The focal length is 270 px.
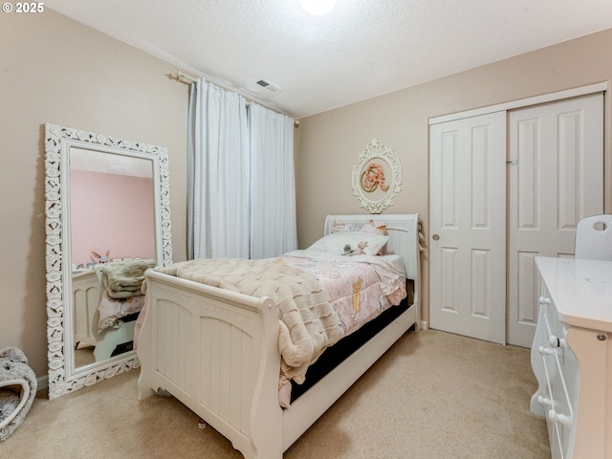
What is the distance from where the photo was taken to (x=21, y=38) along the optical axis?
5.55 ft

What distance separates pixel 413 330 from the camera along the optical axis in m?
2.74

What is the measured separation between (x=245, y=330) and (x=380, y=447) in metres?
0.91

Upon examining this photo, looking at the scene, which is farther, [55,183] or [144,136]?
[144,136]

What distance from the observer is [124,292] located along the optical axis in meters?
2.05

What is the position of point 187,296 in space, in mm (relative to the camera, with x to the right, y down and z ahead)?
(-618, 353, 1422)

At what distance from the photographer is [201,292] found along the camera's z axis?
4.32ft

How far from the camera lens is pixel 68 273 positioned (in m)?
1.81

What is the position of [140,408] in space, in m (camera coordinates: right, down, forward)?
(-0.98, 1.06, 1.60)

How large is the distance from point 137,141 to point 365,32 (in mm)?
1962

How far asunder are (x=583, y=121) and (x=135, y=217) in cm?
355

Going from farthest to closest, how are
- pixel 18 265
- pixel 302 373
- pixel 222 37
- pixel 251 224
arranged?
1. pixel 251 224
2. pixel 222 37
3. pixel 18 265
4. pixel 302 373

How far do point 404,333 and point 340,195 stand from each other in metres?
1.68

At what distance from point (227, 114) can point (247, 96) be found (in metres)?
0.46

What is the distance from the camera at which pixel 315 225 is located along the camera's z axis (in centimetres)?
363

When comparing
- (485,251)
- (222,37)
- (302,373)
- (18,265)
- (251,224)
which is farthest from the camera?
(251,224)

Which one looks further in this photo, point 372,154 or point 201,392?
point 372,154

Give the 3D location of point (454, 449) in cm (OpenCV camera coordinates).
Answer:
(72, 106, 131)

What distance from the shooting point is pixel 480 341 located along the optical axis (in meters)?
2.47

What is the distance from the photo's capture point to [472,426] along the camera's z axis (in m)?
1.46

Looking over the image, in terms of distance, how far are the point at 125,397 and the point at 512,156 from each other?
3.45m

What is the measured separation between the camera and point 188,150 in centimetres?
254

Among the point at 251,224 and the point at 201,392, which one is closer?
the point at 201,392
